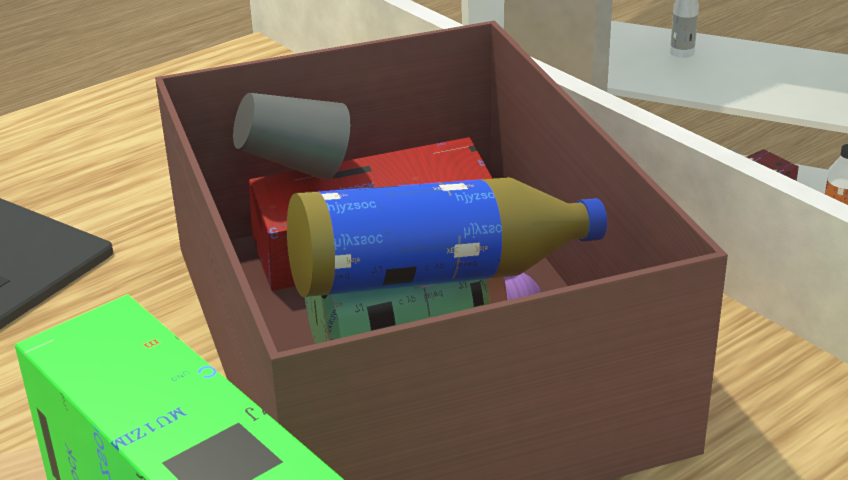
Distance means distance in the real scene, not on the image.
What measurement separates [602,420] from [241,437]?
399 mm

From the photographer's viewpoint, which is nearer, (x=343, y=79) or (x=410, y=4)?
(x=343, y=79)

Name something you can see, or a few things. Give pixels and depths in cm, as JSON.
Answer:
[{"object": "bottle", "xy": [429, 234], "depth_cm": 87.0}]

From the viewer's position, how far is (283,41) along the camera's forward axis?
1.54 meters

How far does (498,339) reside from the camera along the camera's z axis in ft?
2.67

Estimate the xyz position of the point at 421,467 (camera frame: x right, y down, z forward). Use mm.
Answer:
(-2, 147, 850)

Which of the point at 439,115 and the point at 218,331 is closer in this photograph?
the point at 218,331

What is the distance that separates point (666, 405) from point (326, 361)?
255mm

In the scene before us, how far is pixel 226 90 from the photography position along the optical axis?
1105mm

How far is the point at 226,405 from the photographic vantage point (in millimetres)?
555

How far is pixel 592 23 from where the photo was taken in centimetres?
192.4

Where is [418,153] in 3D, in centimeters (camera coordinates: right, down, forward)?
(-0.5, -7.5, 114.2)

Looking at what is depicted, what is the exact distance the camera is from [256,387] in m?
0.86

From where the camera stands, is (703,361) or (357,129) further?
(357,129)

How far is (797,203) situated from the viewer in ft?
3.29

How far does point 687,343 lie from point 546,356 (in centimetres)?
10.4

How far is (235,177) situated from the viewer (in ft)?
3.77

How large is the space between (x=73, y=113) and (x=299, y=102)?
0.44 metres
